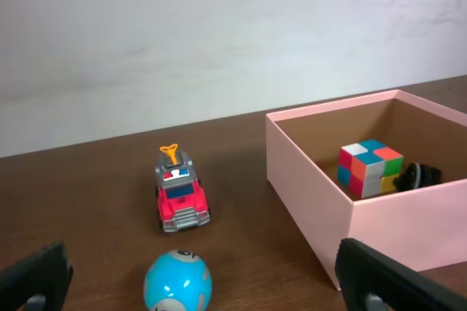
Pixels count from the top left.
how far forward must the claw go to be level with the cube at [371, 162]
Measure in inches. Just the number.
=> 8.8
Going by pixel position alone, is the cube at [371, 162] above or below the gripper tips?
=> Above.
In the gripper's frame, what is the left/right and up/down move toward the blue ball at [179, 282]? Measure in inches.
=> 0.8 to the left; 4.7 down
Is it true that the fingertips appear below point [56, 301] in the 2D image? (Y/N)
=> N.
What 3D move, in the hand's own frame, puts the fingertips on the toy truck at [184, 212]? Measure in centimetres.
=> 2.4 to the left; 13.1 down; 19.4 forward
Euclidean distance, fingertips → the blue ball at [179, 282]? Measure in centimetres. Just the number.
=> 14.9
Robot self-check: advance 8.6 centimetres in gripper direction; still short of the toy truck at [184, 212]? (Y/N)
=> Y.
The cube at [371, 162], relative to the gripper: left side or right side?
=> right
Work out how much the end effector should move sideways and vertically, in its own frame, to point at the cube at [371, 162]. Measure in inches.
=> 7.7 to the right; 3.1 down
